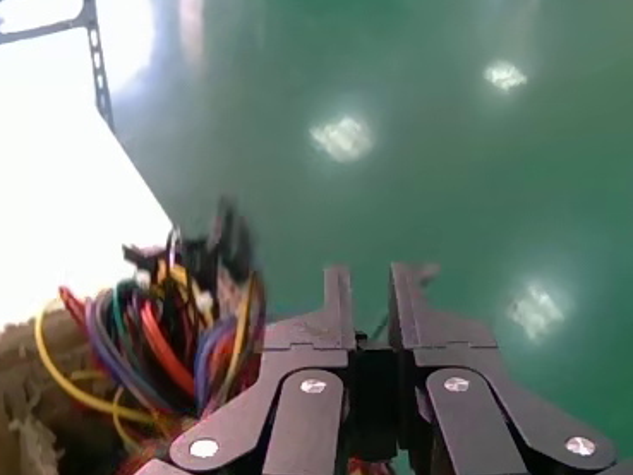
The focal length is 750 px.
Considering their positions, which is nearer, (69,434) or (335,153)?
(69,434)

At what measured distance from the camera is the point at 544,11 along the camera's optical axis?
2.667 meters

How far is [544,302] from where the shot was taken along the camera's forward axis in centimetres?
162.7

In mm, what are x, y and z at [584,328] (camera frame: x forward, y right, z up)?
(1581, 571, -195)

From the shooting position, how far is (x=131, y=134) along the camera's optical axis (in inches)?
75.15

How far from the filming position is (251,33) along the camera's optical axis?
92.03 inches

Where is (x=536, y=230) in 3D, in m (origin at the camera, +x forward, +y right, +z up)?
(1.797, 0.527, 0.015)

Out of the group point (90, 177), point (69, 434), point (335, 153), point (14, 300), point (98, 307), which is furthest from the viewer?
point (335, 153)

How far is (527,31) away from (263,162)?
1.179 m

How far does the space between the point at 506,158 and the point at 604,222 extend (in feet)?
1.010

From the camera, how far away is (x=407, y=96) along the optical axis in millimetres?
2169

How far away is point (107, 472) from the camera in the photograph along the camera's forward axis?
12.26 inches

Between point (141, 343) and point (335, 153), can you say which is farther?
point (335, 153)

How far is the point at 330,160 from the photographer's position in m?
1.916

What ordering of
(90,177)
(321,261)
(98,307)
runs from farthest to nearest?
(321,261)
(90,177)
(98,307)

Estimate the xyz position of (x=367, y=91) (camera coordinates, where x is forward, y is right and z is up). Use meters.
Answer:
(2.168, 0.147, 0.414)

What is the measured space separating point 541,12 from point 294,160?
4.175ft

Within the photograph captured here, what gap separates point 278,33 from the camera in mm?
2356

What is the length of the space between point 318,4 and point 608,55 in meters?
0.968

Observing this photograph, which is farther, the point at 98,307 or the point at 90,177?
the point at 90,177

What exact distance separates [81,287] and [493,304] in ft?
3.671

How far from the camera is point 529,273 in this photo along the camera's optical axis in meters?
1.689

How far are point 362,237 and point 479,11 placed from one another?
127.5cm
